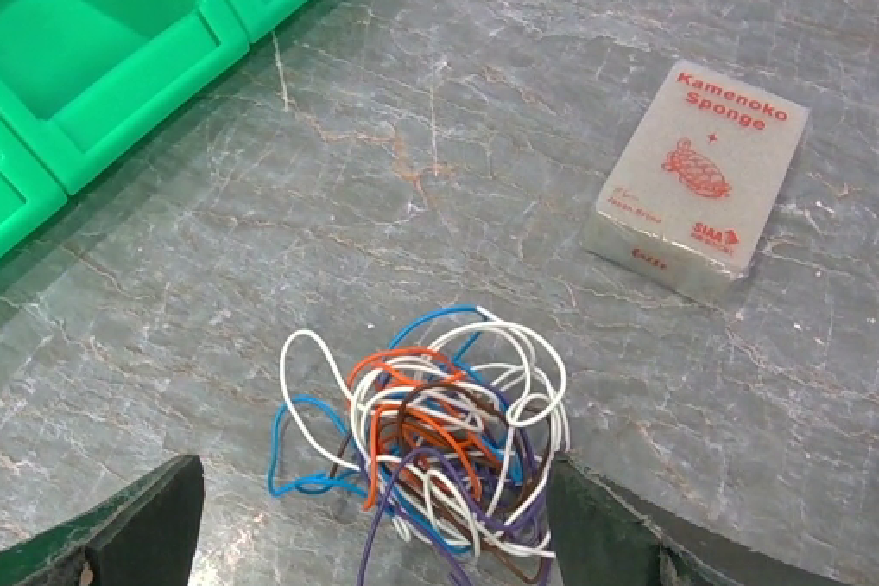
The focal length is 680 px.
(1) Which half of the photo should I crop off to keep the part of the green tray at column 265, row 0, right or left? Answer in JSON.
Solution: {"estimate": "right"}
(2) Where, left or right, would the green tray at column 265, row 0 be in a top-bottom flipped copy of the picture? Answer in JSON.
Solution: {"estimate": "left"}
